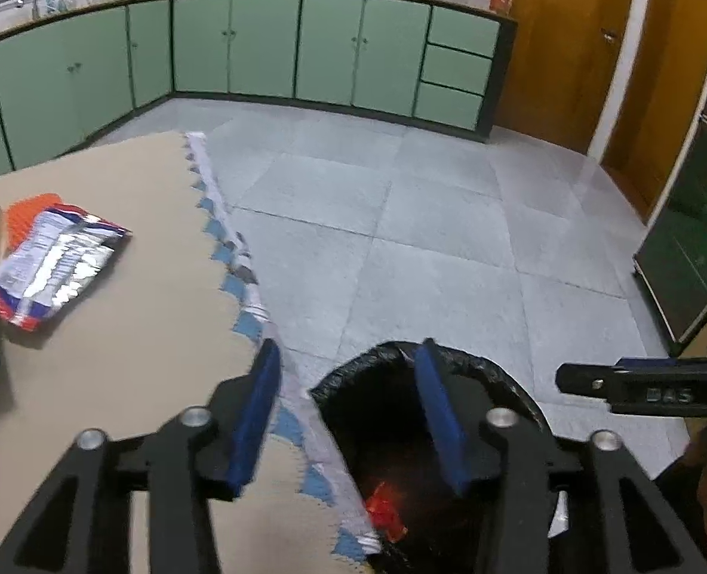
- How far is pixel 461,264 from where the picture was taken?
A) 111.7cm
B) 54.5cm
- A) 111.7cm
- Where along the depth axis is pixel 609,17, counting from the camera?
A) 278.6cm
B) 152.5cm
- B) 152.5cm
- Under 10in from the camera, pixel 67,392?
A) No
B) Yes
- B) Yes
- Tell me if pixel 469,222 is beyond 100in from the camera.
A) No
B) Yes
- A) No
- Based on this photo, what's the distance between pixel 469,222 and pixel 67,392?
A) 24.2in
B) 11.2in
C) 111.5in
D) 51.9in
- D) 51.9in
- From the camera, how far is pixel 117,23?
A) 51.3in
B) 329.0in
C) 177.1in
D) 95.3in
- A) 51.3in
